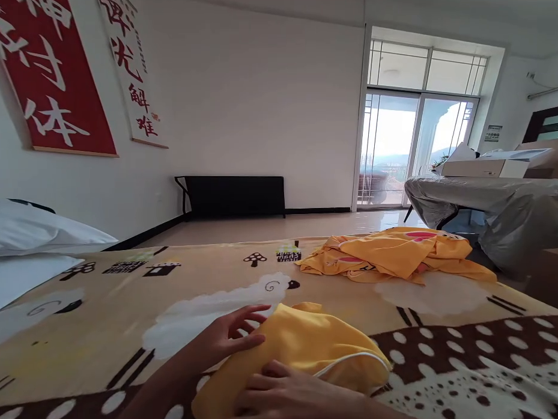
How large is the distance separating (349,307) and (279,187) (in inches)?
81.07

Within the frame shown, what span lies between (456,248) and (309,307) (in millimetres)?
597

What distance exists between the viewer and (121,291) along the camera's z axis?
68.1cm

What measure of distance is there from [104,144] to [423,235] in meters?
2.097

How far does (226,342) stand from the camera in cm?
28.2

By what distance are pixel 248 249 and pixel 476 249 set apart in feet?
6.406

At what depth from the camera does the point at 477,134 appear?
233.8 centimetres

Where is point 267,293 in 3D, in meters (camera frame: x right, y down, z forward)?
(-0.031, 0.324, 0.577)

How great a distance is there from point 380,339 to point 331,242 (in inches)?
17.54

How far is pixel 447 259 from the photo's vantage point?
1.847 feet

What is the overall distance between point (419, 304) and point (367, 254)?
0.225 meters

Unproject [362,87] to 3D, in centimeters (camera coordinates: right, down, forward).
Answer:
(93.2, -181.9, 204.3)

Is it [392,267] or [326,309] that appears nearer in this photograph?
[326,309]

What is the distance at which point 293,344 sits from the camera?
0.290m

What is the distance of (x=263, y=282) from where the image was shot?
63.4 cm

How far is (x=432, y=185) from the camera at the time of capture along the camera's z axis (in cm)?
119.0

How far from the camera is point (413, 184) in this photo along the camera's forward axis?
4.610ft

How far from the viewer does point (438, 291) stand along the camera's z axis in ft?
1.548

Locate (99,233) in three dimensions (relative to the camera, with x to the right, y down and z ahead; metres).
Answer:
(-0.716, 0.129, 0.958)
